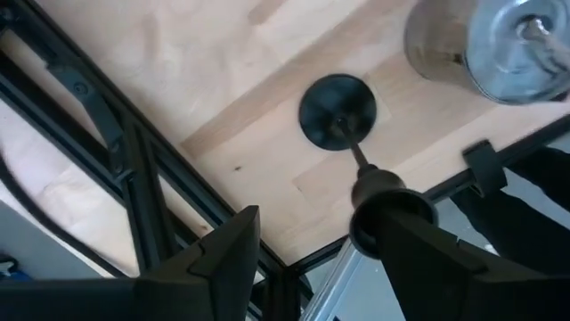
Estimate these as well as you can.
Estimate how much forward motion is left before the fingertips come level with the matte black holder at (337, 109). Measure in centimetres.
Along where the gripper points, the separation between its tips and the matte black holder at (337, 109) is 16.0 centimetres.
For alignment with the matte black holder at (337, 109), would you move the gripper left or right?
The matte black holder at (337, 109) lies to the gripper's right.
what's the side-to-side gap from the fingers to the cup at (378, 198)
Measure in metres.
For the fingers to line up with the cup at (378, 198), the hand should shift 0.022 metres to the right.
